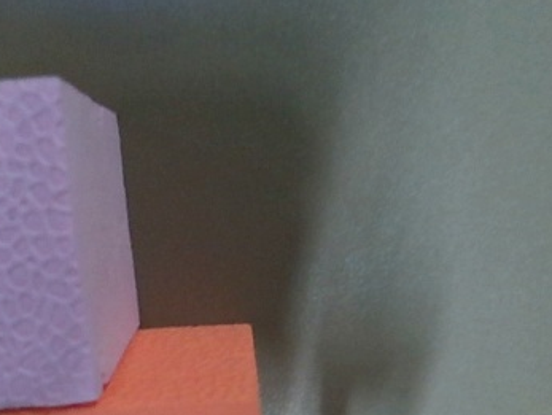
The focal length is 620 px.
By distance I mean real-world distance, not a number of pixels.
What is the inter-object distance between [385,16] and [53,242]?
0.106 meters

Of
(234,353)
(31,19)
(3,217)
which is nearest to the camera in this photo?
(3,217)

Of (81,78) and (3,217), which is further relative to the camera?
(81,78)

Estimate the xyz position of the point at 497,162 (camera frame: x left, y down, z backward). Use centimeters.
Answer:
(-5.7, -1.1, -17.0)

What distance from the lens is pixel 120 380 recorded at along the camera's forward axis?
11.5 cm

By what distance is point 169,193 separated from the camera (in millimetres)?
164

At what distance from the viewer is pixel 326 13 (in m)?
0.164

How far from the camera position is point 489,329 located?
172 mm

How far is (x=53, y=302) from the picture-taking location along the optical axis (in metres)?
0.101

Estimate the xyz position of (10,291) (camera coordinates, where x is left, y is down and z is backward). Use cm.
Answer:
(4.5, 1.4, -10.0)

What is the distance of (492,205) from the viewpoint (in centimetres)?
17.0

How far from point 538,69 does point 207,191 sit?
90mm

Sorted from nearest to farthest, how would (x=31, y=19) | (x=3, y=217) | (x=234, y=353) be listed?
1. (x=3, y=217)
2. (x=234, y=353)
3. (x=31, y=19)

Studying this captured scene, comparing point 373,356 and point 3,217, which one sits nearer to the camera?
point 3,217

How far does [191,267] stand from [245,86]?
50mm

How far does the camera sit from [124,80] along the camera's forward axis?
0.531 ft

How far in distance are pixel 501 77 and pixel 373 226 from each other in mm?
50

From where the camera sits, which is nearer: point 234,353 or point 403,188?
point 234,353

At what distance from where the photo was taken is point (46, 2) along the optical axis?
0.523ft

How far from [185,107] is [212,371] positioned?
74 millimetres

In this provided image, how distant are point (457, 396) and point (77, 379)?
113 millimetres

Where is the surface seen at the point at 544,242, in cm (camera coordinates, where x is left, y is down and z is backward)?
(-7.1, 1.0, -17.2)

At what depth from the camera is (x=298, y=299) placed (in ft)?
0.552
